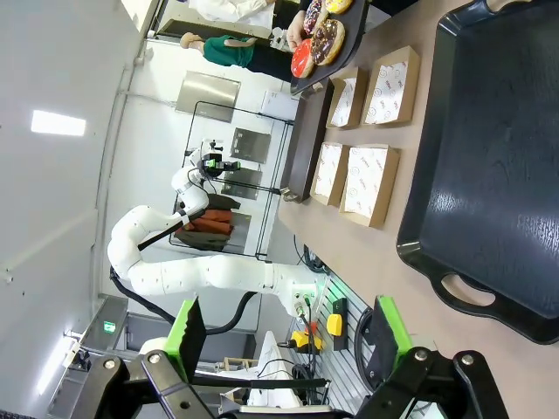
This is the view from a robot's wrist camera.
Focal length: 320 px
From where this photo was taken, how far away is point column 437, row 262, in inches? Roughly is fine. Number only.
15

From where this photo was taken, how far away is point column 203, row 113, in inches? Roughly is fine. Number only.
165

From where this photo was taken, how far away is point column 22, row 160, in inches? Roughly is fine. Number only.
70

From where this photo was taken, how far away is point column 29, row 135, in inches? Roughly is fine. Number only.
71

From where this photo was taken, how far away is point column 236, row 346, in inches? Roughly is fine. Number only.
188

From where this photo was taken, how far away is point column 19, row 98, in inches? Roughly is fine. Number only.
61

